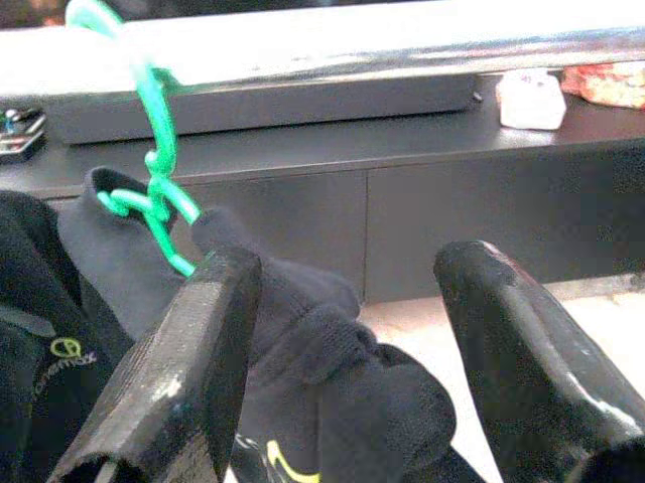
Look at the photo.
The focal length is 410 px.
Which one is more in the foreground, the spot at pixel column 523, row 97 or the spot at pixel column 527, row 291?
spot at pixel column 527, row 291

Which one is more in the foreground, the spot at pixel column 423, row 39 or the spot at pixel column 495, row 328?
spot at pixel column 495, row 328

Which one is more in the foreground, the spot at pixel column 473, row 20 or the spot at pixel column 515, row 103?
spot at pixel column 473, row 20

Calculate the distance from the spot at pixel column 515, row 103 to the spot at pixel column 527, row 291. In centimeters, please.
74.8

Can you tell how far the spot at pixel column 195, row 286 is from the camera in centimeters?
7.1

